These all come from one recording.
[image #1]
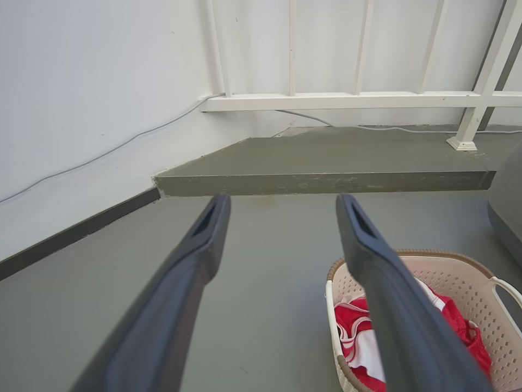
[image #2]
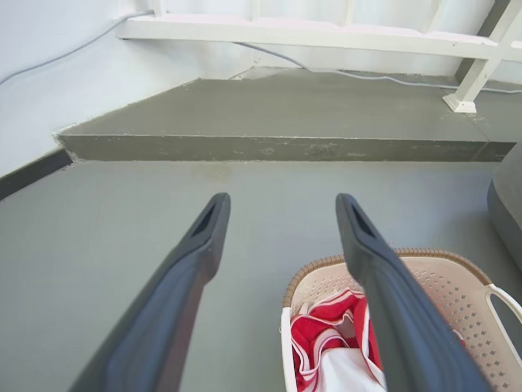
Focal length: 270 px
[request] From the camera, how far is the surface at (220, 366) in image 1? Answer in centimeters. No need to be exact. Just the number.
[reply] 47
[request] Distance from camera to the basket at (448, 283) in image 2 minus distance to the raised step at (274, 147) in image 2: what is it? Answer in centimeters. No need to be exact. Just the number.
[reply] -25
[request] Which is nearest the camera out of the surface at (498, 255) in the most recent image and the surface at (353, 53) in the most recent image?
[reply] surface at (498, 255) in the most recent image
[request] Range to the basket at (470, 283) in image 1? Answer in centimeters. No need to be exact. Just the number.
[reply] 44
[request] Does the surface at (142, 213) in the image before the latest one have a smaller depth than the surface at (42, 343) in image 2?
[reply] No
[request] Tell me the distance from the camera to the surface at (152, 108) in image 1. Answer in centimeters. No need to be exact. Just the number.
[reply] 70
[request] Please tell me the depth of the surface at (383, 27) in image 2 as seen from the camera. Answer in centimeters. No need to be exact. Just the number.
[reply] 55
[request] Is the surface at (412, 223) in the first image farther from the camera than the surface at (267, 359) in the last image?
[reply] Yes
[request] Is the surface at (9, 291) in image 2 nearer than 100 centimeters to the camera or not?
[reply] Yes
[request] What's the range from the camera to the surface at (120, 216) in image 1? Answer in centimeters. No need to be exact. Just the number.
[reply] 78
